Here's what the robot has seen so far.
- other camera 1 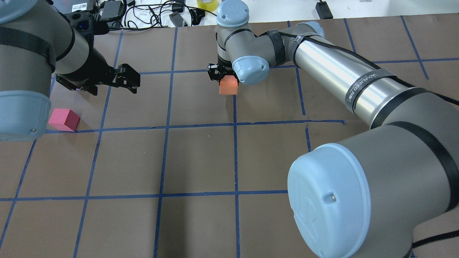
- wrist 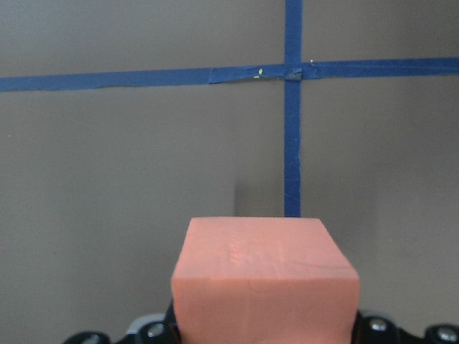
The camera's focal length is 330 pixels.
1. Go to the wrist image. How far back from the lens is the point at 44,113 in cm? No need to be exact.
22
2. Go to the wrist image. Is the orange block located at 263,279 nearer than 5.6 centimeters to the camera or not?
no
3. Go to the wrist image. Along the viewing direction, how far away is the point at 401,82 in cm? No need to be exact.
19
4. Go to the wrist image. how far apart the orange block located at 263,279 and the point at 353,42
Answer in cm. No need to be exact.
16
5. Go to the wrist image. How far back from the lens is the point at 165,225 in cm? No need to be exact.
21
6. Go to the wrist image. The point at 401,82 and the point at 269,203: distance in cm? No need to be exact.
11
